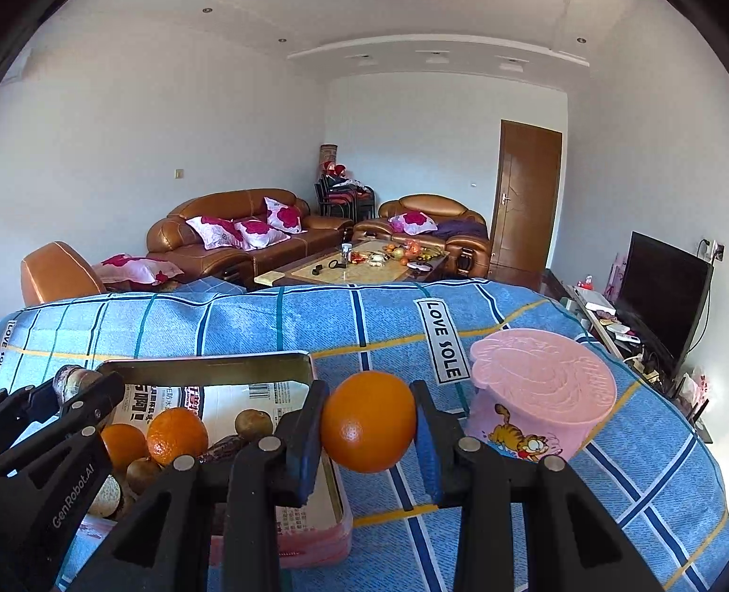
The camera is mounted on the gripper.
1. So how far away from us is the spot at (274, 81) in this picture?
[A] 1.31 m
[B] 2.82 m
[B] 2.82 m
2. Compute the depth of the spot at (153, 176) in camera coordinates.
[A] 0.72 m
[B] 1.17 m
[C] 1.88 m
[D] 0.45 m
[C] 1.88 m
3. Tell me the distance from the viewpoint to the pink cartoon-cat tub located at (537, 393).
[A] 0.13 m
[B] 0.23 m
[A] 0.13 m
4. What is the distance between the camera and the spot at (369, 149)?
[A] 6.18 m
[B] 9.65 m
[C] 3.96 m
[C] 3.96 m
5. the depth at the spot at (303, 291)?
[A] 0.08 m
[B] 0.31 m
[C] 0.16 m
[B] 0.31 m
